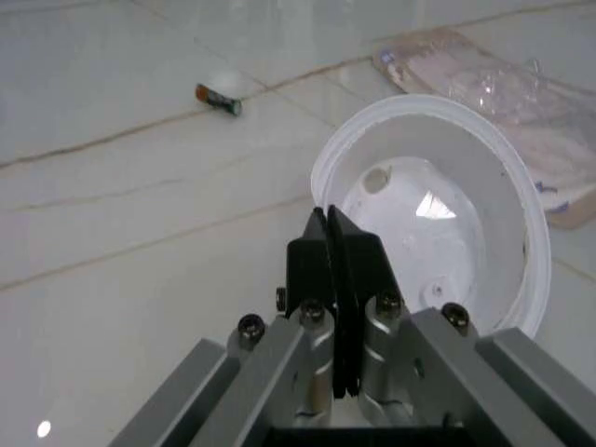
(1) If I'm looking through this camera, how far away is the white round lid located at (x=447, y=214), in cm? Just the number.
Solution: 16.5
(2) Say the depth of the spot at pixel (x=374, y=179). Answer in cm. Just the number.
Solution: 17.6
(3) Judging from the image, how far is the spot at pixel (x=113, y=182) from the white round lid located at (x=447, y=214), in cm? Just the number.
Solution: 21.9
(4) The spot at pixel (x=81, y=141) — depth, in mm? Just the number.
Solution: 241
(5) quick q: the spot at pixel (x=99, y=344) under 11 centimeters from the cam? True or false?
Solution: False
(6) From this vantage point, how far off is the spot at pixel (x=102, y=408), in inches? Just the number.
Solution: 5.2
